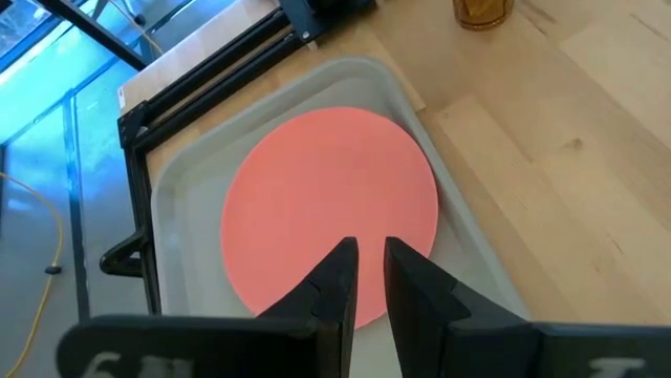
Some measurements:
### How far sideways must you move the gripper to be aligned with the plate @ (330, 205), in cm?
2.0 centimeters to the left

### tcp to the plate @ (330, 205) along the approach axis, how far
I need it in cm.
around 25.2 centimeters

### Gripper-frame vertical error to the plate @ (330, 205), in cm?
8.6 centimeters down

